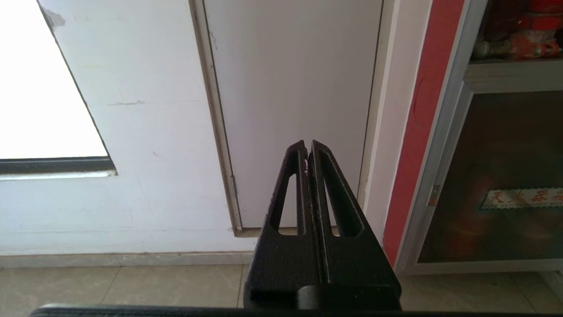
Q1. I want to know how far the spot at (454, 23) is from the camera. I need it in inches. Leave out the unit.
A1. 25.8

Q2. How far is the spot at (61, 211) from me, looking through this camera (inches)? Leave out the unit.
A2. 50.3

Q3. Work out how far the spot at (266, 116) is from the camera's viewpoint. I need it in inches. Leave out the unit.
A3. 39.4

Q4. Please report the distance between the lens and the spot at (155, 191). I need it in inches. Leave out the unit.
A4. 46.5

